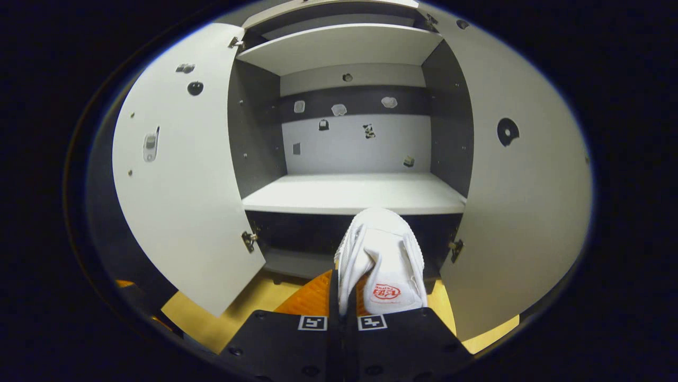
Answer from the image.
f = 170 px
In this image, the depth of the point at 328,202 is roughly 318 millimeters.
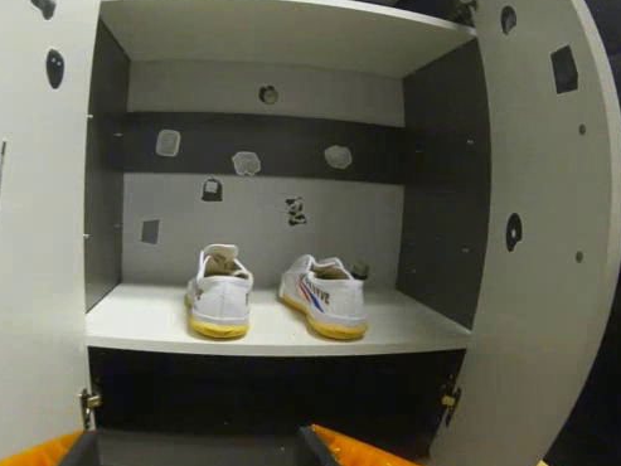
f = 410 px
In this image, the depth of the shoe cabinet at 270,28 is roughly 504 millimeters.
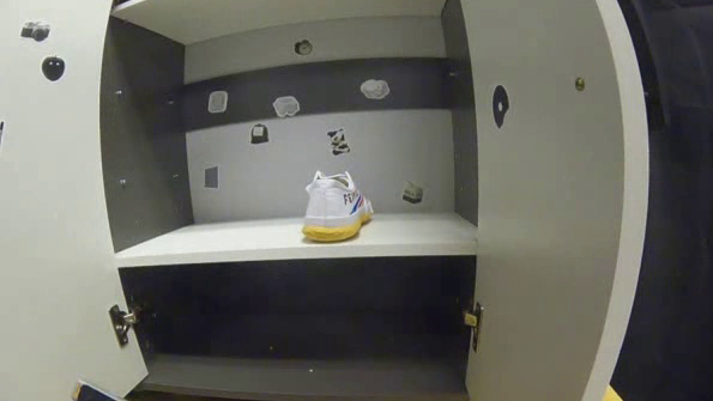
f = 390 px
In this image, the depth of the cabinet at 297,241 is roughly 446 millimeters.
